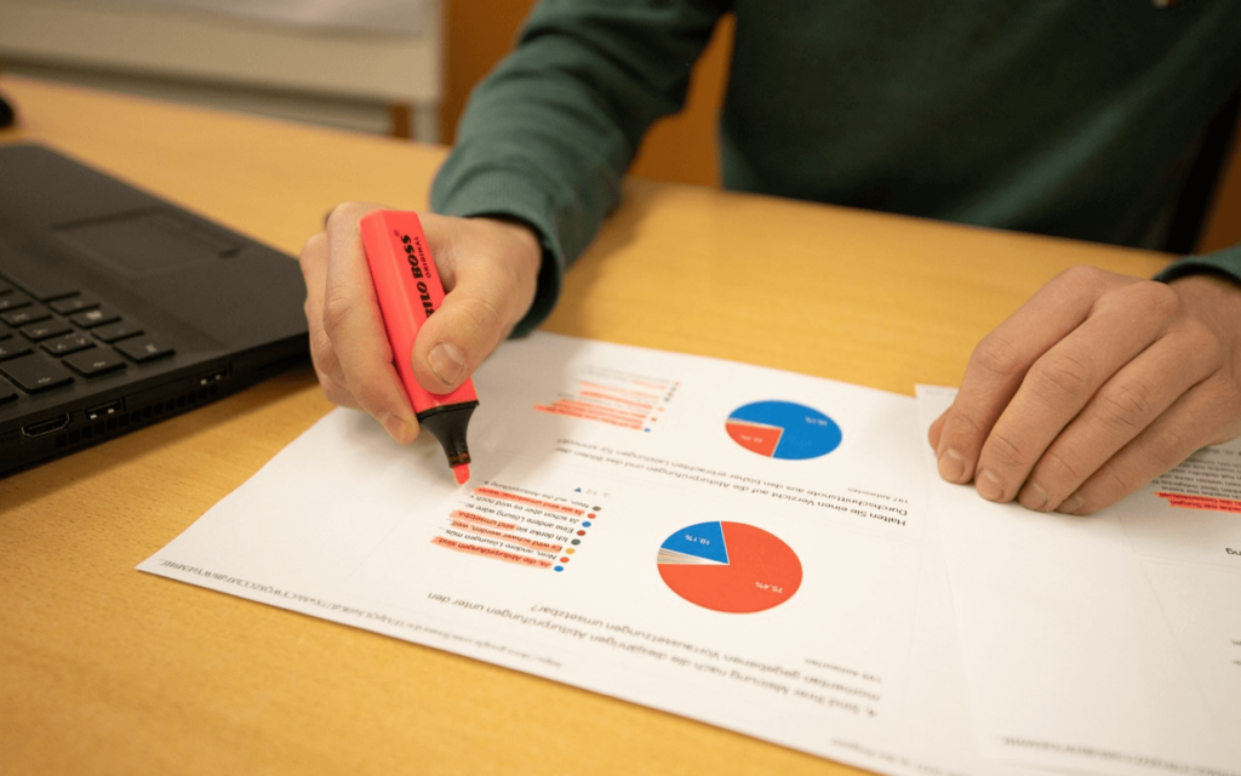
**Need depth of point (148, 528) from the camera. Measure in cm. Answer in JSON.**
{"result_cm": 31.2}

**Need depth of the red highlighter pen from the camera. Measure in cm. Answer in JSON.**
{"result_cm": 33.3}

**Need depth of point (1117, 338) from the camera. Measure in cm. Answer in JSON.**
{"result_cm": 33.0}

**Need depth of point (736, 568) from the camera. Measure in cm. Answer in JSON.**
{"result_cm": 29.9}

